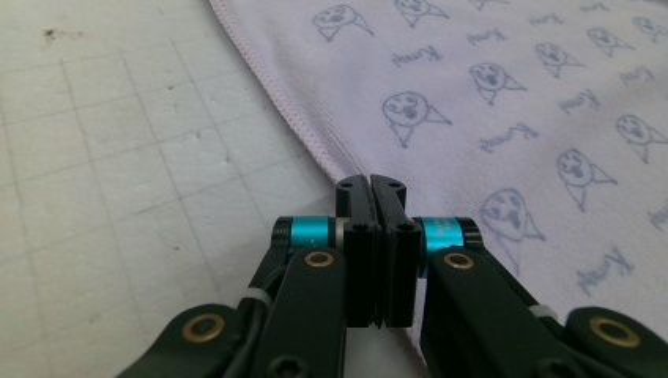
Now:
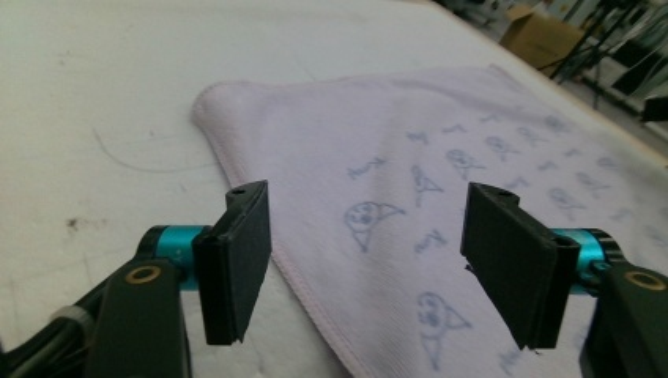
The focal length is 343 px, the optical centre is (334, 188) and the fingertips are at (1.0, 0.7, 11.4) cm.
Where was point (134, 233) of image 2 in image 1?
[108, 45]
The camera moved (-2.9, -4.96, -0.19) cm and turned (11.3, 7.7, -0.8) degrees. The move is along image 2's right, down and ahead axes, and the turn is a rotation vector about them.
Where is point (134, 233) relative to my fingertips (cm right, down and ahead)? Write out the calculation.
Match in image 1: (108, 45)
Lens distortion: small
Corrected for the turn = (108, 45) rotated by (-11.3, -7.7, 0.8) degrees = (55, 106)
Disparity in y = 106 - 233 = -127 px
Pixels from centre = 106 - 188 = -82 px
Depth = (focal length × move down - pixels from centre × move ahead) / disparity = (343 × (-4.96) - (-82) × (-0.19)) / (-127) = (-1701.28 - 15.58) / (-127) = -1716.86 / (-127) = 13.5 cm
Right of the camera = (x - centre x) × depth / focal length = (134 - 334) × 13.5 / 343 = -7.9 cm
Down from the camera = (y - centre y) × depth / focal length = (233 - 188) × 13.5 / 343 = 1.8 cm
Offset = (right, down, depth) - fingertips = (-7.9, 1.8, 13.5) - (1.0, 0.7, 11.4) = (-8.9, 1.1, 2.1) cm
Between the fingers? no
